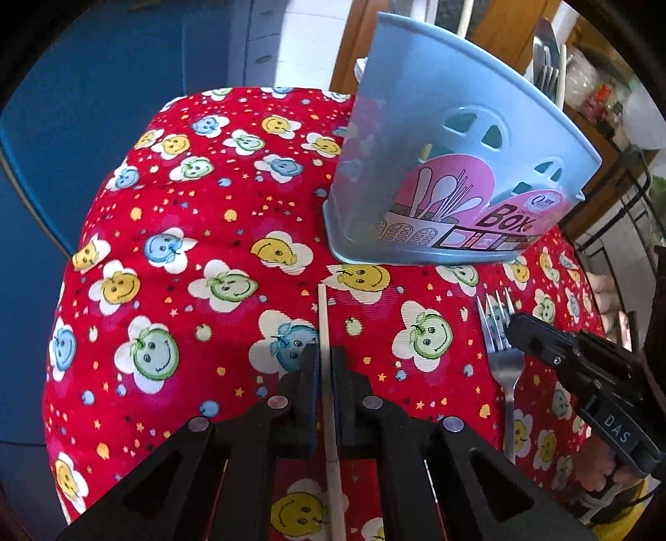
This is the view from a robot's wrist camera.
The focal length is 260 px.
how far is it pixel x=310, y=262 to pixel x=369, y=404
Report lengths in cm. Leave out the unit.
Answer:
10.2
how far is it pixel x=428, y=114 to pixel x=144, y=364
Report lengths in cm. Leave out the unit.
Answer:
16.4
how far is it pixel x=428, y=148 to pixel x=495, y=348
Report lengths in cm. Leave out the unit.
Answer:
13.5
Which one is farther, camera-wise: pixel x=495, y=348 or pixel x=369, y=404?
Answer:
pixel x=495, y=348
